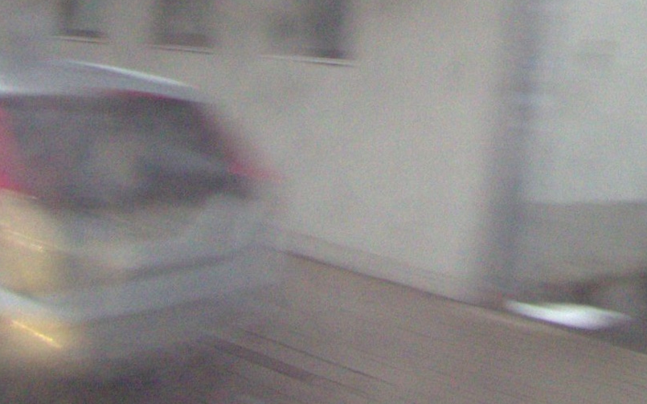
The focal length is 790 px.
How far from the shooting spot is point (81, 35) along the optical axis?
9386mm

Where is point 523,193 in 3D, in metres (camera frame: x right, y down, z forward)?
(1.57, -0.05, 6.06)

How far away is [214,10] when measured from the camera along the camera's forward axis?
302 inches

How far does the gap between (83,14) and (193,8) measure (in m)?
1.95

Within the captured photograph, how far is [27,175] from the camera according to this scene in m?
3.13

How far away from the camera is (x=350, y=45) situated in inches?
261

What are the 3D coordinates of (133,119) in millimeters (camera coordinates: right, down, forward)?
(-833, -368, 3790)

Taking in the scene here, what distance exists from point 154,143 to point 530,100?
10.3ft

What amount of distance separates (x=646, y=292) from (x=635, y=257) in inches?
14.2

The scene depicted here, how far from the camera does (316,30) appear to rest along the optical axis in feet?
22.8

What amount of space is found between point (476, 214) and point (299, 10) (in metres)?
2.58

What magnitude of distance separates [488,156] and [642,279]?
270 cm

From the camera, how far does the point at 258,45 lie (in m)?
7.40

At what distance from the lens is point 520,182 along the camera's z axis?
6.03 metres

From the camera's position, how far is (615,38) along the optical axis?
674 cm

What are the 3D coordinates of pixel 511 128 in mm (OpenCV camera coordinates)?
(1428, -529, 5873)

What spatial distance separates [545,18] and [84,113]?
12.2 feet

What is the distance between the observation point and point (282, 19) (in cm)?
734
